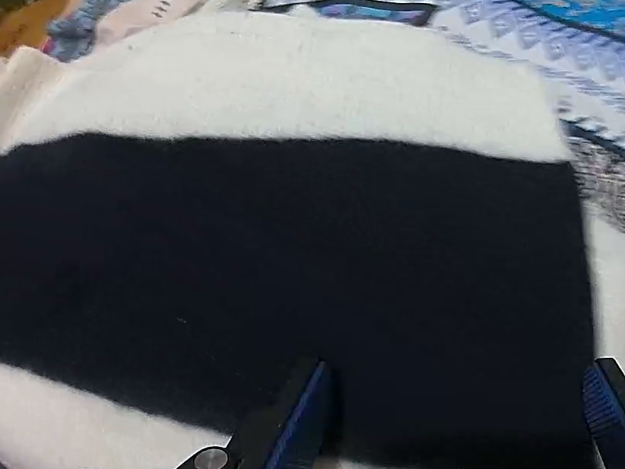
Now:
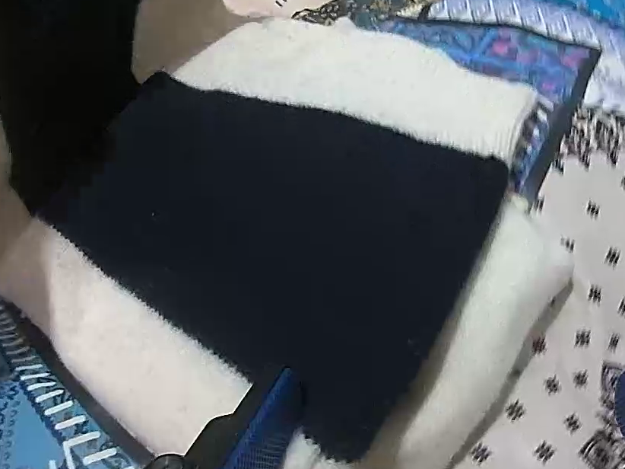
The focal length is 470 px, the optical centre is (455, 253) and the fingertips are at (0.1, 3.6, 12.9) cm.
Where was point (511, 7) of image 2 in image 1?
out of view
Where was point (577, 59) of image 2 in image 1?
[410, 20]
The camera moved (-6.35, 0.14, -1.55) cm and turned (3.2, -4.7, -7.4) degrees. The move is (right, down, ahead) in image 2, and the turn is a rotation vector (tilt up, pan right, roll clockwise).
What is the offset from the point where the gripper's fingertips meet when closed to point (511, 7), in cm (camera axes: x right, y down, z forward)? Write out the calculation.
Same point in image 1: out of view, so can't triangulate
Estimated depth ≈ 28.9 cm
Right of the camera ≈ 3.9 cm
Down from the camera ≈ -16.9 cm
From the fingertips = (right, down, depth) − fingertips = (3.9, -16.9, 28.9) − (0.1, 3.6, 12.9) = (3.8, -20.5, 16.0) cm
Between the fingers? no
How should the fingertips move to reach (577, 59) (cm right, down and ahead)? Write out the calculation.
Same point in image 1: (410, 20)
Lens distortion: too large to triangulate
Estimated depth ≈ 25.9 cm
Right of the camera ≈ 7.4 cm
Down from the camera ≈ -11.7 cm
From the fingertips = (right, down, depth) − fingertips = (7.4, -11.7, 25.9) − (0.1, 3.6, 12.9) = (7.3, -15.3, 13.0) cm
Between the fingers? no
